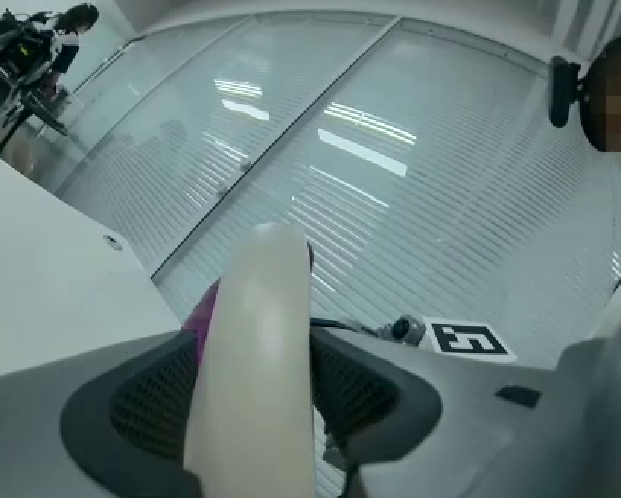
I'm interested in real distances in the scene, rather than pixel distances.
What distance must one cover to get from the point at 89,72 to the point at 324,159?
14.034 ft

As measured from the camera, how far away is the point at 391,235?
0.535 metres

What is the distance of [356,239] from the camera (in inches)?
21.40

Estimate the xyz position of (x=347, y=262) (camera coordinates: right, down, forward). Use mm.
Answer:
(83, 31, 529)

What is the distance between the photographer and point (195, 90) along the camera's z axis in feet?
2.880

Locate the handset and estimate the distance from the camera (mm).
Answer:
(254, 410), 74 mm

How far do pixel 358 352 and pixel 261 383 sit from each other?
36mm

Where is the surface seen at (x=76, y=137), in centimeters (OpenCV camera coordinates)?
(-168.9, -79.8, 101.3)

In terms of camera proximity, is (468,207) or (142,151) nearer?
(468,207)

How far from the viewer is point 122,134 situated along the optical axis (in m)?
0.858

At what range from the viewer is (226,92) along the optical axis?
2.693 feet

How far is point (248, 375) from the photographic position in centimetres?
7.9

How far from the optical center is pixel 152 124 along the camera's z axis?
0.835m

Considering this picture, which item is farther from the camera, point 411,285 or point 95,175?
point 95,175

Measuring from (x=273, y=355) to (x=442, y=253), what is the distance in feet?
1.706

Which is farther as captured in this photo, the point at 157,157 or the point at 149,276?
the point at 157,157

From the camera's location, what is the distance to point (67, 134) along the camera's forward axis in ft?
3.517

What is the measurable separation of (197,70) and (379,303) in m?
1.441
